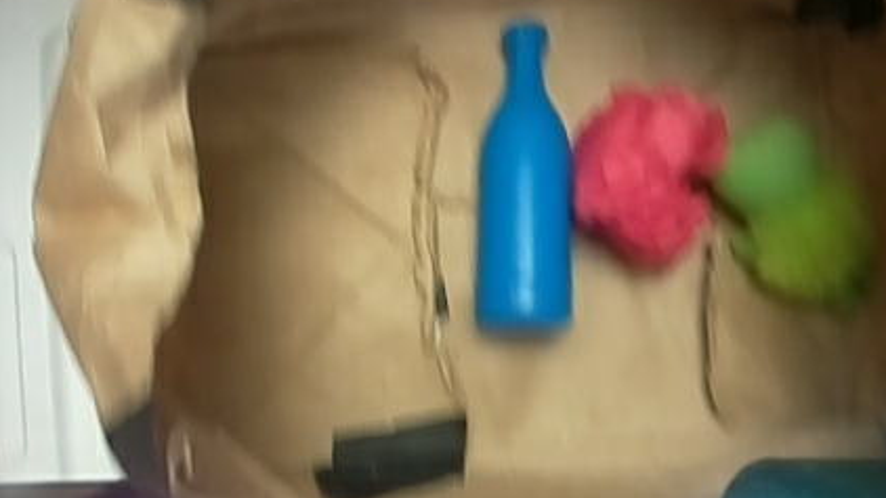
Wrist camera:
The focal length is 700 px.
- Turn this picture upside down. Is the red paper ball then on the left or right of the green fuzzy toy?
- Right.
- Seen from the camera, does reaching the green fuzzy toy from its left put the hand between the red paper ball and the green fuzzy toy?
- Yes.
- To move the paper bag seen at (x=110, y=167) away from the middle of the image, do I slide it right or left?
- Left.
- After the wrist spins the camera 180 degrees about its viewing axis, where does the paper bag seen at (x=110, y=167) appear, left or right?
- Right.
